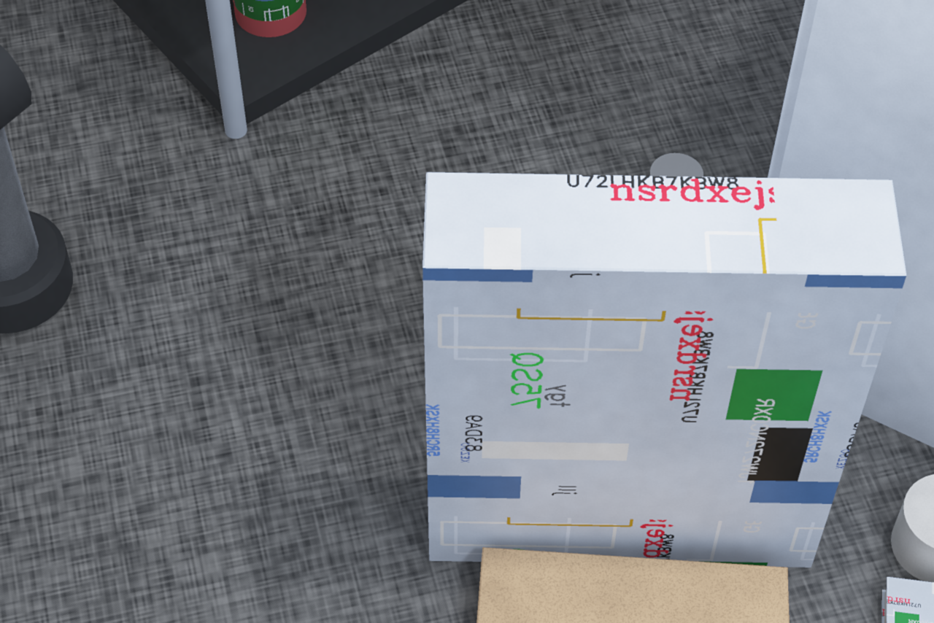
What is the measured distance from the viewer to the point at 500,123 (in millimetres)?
1227

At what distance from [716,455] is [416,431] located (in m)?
0.212

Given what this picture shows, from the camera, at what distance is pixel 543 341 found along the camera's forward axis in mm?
864

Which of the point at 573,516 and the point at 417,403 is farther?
the point at 417,403

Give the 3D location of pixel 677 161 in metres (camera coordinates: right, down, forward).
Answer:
(0.119, -0.084, 1.058)

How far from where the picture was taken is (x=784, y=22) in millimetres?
1282

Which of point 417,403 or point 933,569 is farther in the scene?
point 417,403

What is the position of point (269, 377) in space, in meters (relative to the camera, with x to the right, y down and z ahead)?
(-0.117, 0.039, 1.110)

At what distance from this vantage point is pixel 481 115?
1.231 m

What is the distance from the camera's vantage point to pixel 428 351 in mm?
872

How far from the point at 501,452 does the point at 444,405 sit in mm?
52

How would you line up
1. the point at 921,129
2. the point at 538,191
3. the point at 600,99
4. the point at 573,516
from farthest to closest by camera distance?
the point at 600,99
the point at 573,516
the point at 921,129
the point at 538,191

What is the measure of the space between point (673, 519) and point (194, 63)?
46.3 cm

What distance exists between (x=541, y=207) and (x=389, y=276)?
0.326 meters

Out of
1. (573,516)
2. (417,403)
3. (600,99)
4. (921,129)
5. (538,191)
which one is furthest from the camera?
(600,99)

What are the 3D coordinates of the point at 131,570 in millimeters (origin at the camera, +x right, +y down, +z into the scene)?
(-185, 143, 1035)

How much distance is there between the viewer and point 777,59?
1262 millimetres

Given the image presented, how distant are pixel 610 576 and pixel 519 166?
314 mm

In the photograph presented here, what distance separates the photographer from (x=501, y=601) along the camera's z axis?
0.994m

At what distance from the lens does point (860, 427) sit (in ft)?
3.584

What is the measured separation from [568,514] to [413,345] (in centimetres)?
17.8

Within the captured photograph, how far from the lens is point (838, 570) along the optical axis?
1038mm
